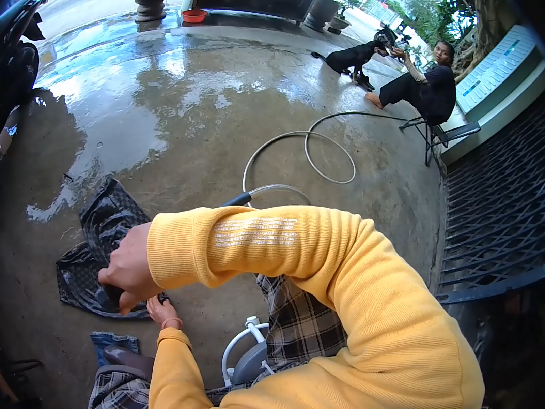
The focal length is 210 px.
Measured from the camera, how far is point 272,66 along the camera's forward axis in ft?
4.19

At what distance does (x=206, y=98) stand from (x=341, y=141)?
2.606ft

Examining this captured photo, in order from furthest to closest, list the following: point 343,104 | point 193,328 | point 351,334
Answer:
point 343,104
point 193,328
point 351,334

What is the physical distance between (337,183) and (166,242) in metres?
0.94

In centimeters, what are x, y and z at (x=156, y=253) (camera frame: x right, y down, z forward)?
(-10.2, 4.3, 16.1)

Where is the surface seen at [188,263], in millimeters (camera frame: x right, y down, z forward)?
(-71, 50, 163)

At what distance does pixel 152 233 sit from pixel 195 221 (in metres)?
0.04

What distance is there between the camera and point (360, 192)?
40.84 inches

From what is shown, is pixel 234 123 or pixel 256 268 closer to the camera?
pixel 256 268

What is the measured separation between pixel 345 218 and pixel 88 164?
0.97m

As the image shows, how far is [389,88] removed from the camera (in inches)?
56.97

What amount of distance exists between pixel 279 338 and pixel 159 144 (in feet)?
2.72

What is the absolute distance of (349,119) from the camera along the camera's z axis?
1.31m

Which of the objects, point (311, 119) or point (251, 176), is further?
point (311, 119)

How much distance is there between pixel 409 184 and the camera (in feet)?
4.19

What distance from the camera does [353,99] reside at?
1.48 m

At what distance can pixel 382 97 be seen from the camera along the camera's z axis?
1522 mm

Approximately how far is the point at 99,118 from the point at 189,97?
499 mm

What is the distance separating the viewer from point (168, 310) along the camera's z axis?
49.6 cm

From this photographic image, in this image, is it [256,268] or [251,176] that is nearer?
[256,268]

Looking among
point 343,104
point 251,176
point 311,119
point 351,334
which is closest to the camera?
point 351,334

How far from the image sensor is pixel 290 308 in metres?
0.31

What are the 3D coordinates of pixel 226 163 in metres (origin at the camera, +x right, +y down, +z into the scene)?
(-0.190, -0.169, 0.843)
